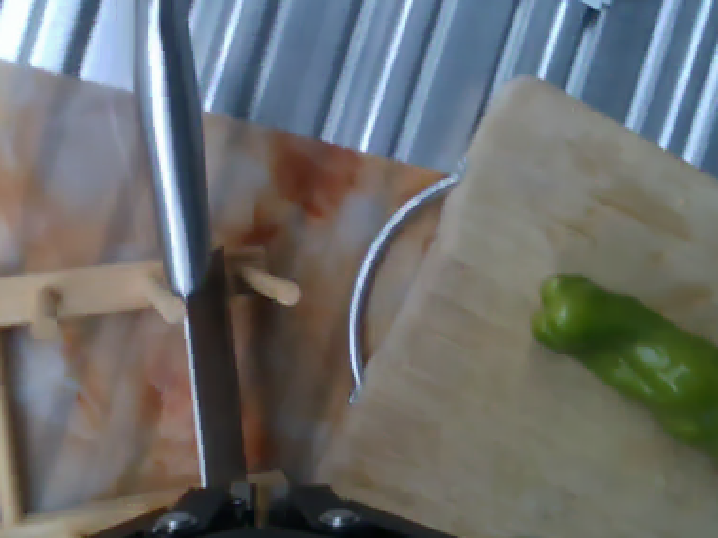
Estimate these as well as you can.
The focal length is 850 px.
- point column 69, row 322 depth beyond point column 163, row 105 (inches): 3.3
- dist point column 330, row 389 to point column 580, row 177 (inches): 6.4
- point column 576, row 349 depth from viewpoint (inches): 16.4
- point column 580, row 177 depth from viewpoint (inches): 17.2
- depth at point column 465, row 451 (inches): 17.1
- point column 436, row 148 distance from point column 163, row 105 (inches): 6.8
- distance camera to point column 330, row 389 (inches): 16.7
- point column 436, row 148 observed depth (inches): 17.0
